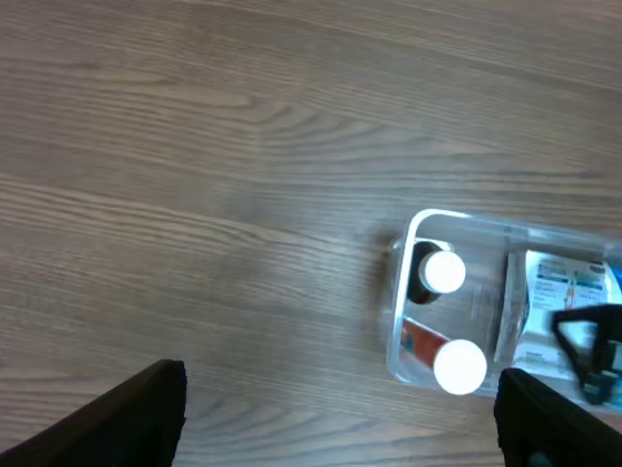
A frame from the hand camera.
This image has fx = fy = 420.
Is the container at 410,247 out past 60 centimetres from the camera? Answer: Nope.
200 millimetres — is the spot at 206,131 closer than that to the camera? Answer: Nope.
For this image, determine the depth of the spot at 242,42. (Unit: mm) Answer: About 419 millimetres.
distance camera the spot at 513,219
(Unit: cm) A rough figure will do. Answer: About 41 centimetres.
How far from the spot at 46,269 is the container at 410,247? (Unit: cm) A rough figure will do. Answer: About 32 centimetres.
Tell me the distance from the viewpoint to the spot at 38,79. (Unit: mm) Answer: About 408 millimetres.
